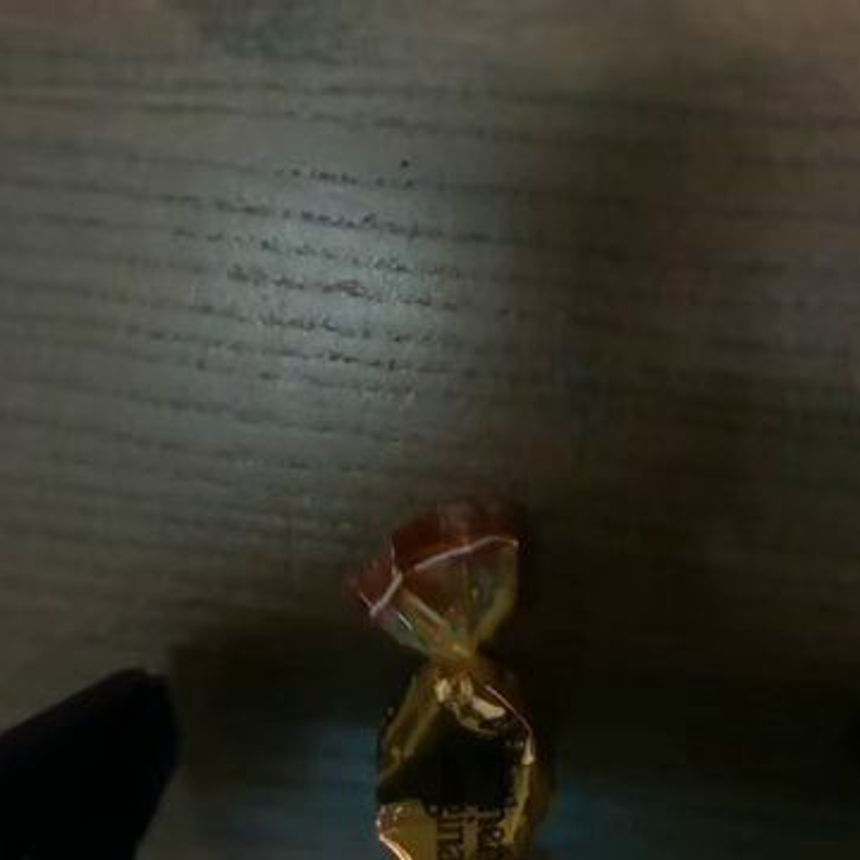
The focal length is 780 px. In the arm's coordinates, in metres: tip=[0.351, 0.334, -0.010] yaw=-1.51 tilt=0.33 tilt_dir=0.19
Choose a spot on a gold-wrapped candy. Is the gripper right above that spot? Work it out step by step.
Gold-wrapped candy: pixel (467, 784)
Where the gripper would land: (530, 677)
Offset right in the picture ≈ -0.006 m
Offset up in the picture ≈ -0.007 m
Picture right, in the arm's axes = (cos(yaw), sin(yaw)) = (cos(-1.51), sin(-1.51)) = (0.061, -0.998)
Picture up, in the arm's axes = (-sin(yaw), cos(yaw)) = (0.998, 0.061)
Move = offset right × picture right + offset up × picture up = -0.006 × (0.061, -0.998) + (-0.007) × (0.998, 0.061) = (-0.007, 0.006) m
Goal = tip + move = (0.351, 0.334) + (-0.007, 0.006) = (0.344, 0.340) m
Distance to move = √((-0.007)² + 0.006²) = 0.009 m
Lined up (within 0.02 m)? 0.009 < 0.02, so yes
